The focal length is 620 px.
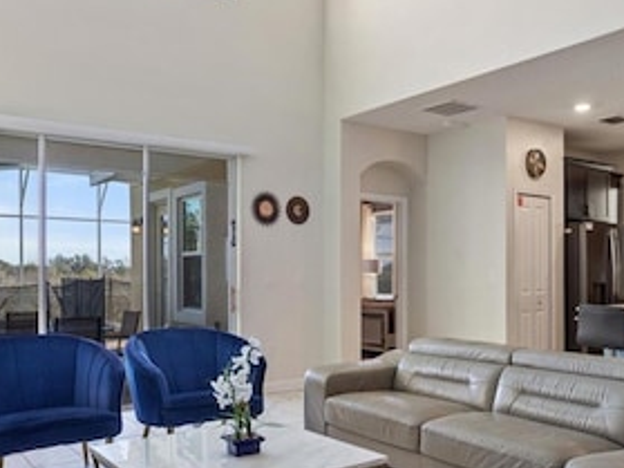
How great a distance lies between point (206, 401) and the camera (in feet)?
12.1

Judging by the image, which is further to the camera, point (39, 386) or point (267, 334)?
point (267, 334)

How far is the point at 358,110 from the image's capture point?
6.36 metres

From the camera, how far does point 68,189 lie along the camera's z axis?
5311mm

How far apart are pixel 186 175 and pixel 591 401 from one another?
4.28 metres

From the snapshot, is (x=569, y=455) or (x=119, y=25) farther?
(x=119, y=25)

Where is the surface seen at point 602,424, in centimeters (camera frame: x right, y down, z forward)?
(137, 89, 284)

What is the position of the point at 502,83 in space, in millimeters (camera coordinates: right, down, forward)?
(1613, -1252, 5310)

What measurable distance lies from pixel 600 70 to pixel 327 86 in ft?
9.33

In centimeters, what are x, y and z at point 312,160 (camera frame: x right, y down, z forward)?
(1, -77, 669)

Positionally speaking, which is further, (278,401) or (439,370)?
(278,401)

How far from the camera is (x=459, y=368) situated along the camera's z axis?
12.1ft

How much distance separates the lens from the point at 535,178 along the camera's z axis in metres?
6.50

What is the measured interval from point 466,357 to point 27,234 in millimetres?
3588

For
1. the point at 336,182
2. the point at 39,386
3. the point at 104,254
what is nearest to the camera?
the point at 39,386

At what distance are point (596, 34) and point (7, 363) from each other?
4.25 metres

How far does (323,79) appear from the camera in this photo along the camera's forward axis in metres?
6.85

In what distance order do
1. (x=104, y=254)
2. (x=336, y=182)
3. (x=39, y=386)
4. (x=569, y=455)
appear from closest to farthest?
(x=569, y=455), (x=39, y=386), (x=104, y=254), (x=336, y=182)

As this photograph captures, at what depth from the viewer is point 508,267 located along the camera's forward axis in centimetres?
616

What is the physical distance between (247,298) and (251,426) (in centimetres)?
351

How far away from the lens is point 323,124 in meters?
6.81

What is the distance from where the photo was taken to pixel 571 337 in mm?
6822

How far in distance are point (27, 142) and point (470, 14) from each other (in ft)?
12.3
